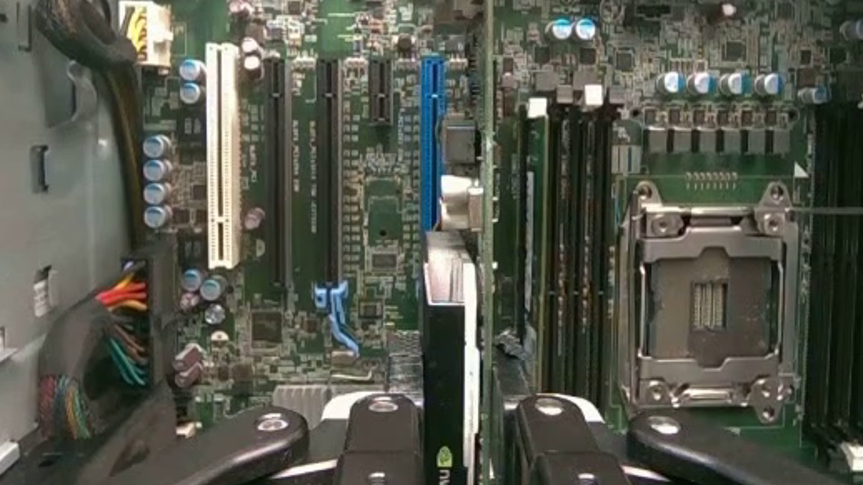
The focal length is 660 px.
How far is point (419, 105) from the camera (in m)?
0.264
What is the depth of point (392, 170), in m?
0.265
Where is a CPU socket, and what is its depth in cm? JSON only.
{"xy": [715, 284], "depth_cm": 27.1}
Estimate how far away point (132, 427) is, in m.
0.209
